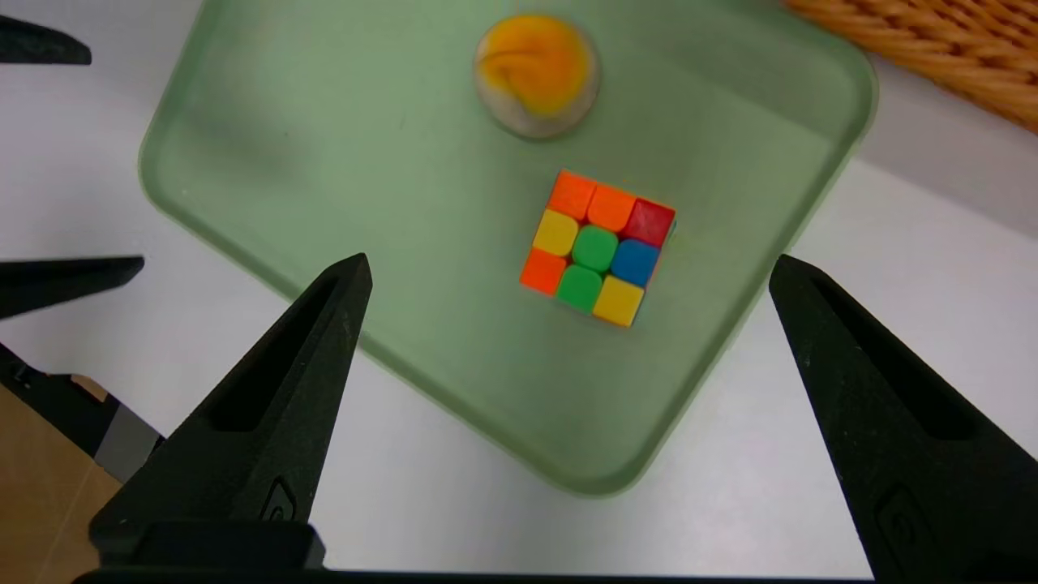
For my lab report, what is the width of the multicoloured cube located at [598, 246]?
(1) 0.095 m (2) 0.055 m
2
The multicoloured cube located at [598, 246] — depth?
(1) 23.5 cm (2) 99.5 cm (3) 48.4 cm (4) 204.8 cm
1
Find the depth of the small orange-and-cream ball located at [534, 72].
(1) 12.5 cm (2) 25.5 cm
2
